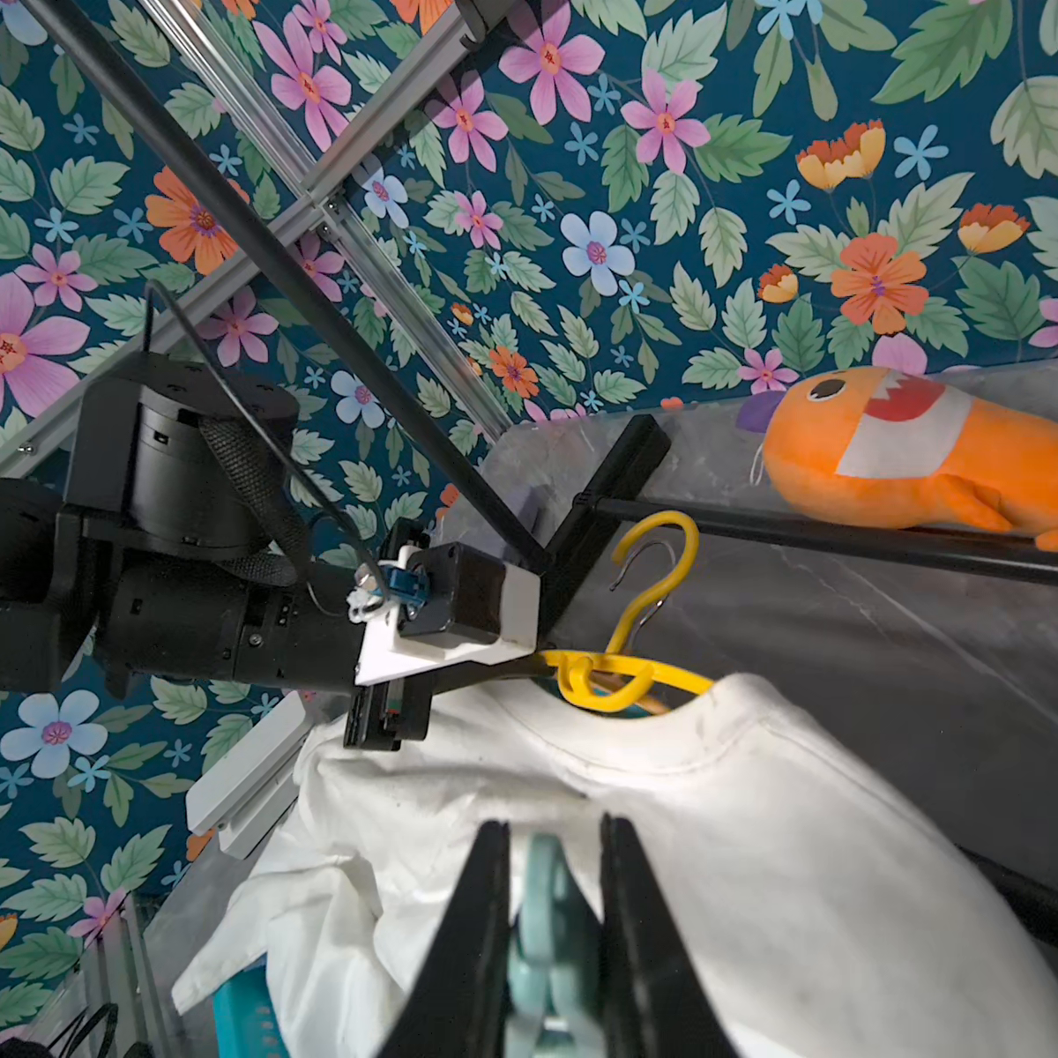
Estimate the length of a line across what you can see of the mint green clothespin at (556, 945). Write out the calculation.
Physical size ≈ 1.1 cm
Opposite edges: (509, 945), (600, 945)
Size in pixels = 600 - 509 = 91 px
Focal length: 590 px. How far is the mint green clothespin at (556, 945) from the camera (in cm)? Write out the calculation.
Depth = focal length * physical size / size in pixels = 590 * 1.1 / 91 = 7.1 cm
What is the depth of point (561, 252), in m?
0.635
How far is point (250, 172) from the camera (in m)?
0.741
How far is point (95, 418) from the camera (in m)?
0.217
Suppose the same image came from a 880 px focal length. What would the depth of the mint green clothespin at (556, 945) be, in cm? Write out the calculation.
Depth = focal length * physical size / size in pixels = 880 * 1.1 / 91 = 10.6 cm
